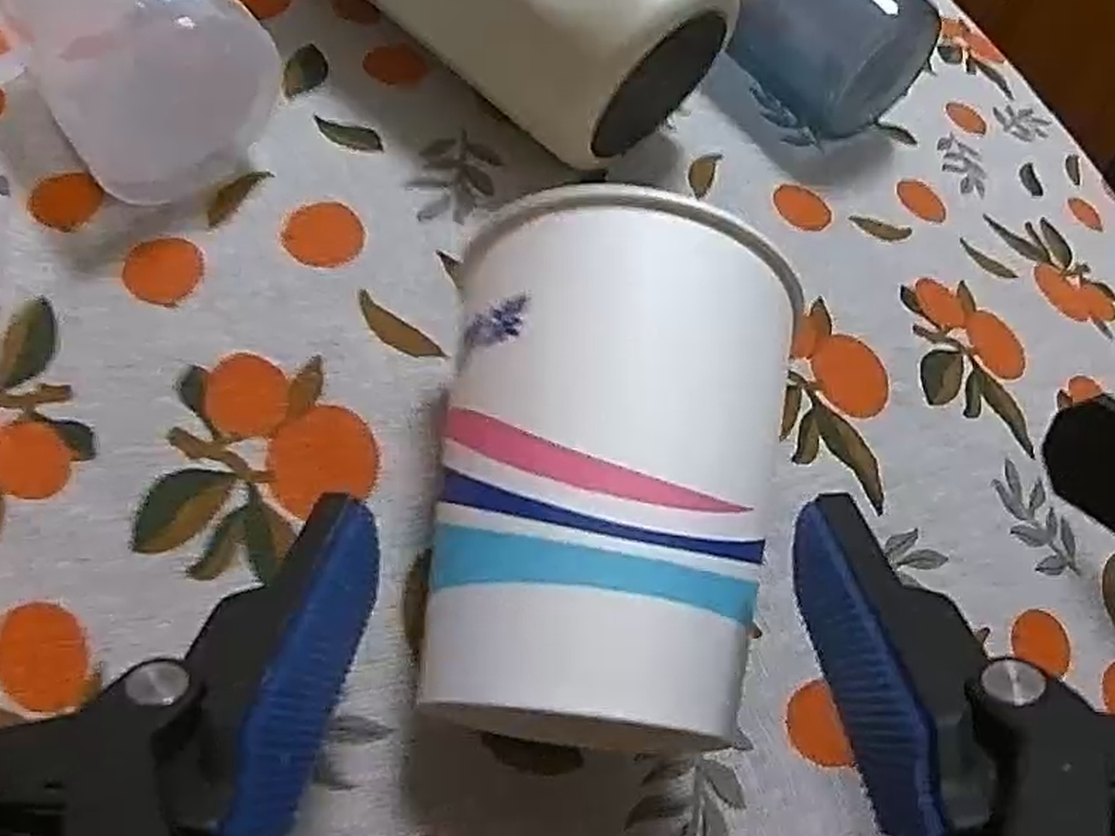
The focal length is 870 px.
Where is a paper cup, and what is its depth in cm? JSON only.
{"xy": [615, 468], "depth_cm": 12.0}
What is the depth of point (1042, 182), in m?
0.331
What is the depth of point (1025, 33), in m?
1.377
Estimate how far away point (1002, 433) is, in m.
0.231
